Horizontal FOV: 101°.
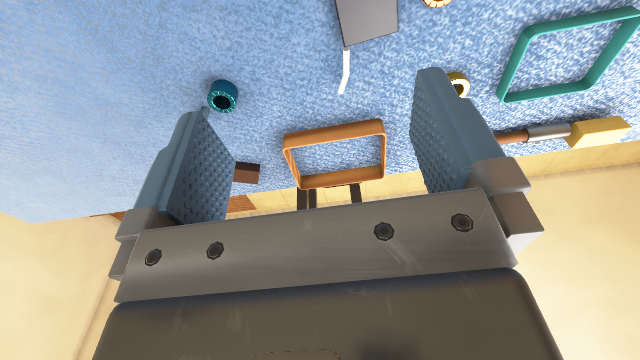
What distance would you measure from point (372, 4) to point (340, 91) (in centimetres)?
9.9

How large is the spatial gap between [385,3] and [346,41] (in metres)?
0.051

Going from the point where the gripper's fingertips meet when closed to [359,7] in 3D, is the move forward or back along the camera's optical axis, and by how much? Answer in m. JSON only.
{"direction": "forward", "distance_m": 0.132}

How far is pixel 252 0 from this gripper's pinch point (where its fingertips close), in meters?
0.217

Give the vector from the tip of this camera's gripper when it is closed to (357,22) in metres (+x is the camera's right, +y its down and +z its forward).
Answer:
(0.043, -0.135, 0.143)

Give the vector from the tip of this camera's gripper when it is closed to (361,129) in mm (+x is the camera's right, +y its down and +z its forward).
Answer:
(66, -48, 266)

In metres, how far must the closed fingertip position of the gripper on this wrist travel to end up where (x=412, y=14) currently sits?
0.240

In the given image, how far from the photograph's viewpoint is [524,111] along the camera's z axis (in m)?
0.403

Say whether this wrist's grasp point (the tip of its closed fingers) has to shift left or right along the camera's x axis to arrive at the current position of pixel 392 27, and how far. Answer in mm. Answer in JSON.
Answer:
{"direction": "right", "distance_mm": 80}

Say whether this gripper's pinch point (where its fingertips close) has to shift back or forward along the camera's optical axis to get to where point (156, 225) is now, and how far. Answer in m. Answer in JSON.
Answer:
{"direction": "back", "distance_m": 0.041}

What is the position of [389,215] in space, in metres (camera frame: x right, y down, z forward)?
(0.017, 0.009, 0.065)

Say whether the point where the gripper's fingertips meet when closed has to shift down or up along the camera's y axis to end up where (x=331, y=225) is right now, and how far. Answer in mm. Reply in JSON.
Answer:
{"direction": "down", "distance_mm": 39}

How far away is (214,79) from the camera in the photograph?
1.107ft

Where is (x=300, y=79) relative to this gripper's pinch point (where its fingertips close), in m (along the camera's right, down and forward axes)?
(-0.021, -0.103, 0.214)

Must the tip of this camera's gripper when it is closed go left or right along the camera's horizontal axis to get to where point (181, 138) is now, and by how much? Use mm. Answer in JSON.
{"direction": "left", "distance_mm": 53}

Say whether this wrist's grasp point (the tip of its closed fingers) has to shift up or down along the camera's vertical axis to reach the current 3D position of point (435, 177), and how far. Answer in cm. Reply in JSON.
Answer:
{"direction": "down", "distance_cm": 2.7}

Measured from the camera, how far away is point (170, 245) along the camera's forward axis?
0.072 meters

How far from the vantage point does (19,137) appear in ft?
1.323

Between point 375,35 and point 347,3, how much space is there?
45 millimetres

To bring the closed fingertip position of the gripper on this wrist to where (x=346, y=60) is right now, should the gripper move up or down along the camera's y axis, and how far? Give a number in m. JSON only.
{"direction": "up", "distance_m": 0.107}
